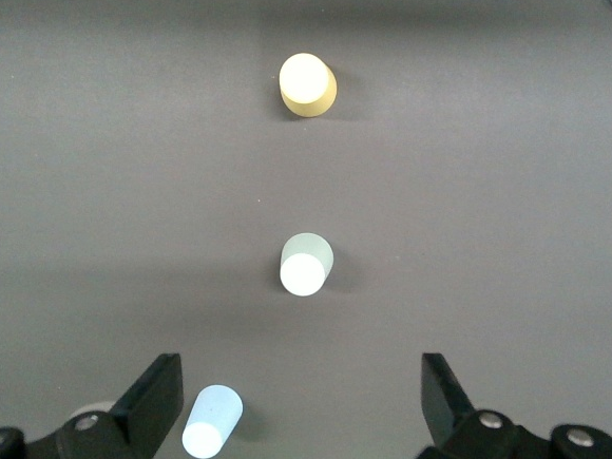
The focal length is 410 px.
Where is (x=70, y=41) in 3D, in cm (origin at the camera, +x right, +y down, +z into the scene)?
(-32.6, -26.0, 56.7)

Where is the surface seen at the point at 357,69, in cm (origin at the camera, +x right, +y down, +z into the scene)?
(6.9, -21.6, 54.3)

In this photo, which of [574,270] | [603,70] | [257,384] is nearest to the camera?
[603,70]

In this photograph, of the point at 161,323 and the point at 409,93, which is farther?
the point at 161,323

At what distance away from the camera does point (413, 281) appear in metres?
0.593

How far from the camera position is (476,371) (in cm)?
61.2

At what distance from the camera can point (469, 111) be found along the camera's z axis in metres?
0.542

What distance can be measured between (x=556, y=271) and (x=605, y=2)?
360 mm

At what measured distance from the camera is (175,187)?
0.594 meters

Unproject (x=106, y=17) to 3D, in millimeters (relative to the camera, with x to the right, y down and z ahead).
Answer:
(-272, -289, 557)

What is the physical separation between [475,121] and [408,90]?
3.96 inches

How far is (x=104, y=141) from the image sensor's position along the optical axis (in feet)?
1.936

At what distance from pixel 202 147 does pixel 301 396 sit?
1.337 ft

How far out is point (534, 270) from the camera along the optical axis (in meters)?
0.576

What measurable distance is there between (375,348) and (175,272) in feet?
1.056

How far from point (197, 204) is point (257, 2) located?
286 millimetres

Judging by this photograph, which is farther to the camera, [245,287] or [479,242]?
[245,287]

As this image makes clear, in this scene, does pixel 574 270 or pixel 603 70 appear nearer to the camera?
pixel 603 70

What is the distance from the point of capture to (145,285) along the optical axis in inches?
24.71

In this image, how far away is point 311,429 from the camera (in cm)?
65.3

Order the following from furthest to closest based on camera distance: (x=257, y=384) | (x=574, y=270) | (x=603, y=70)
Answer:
(x=257, y=384)
(x=574, y=270)
(x=603, y=70)

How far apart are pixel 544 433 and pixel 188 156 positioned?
686 millimetres

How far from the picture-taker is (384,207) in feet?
1.889
